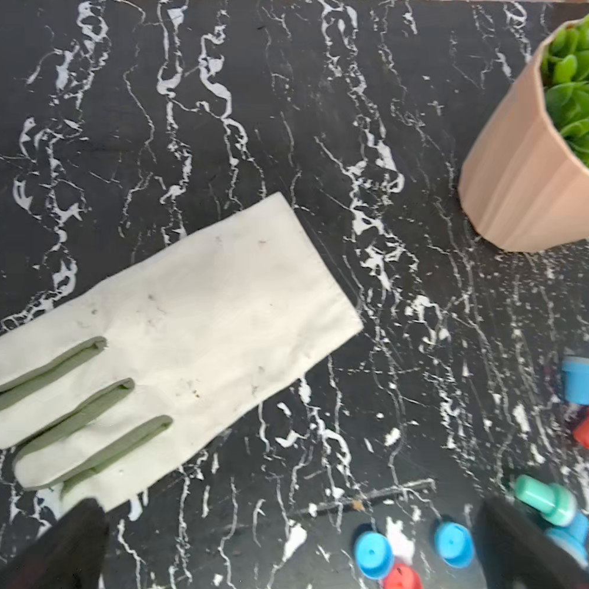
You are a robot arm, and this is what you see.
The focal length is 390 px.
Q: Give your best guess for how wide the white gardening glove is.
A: 134 mm
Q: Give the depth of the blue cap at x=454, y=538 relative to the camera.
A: 286 mm
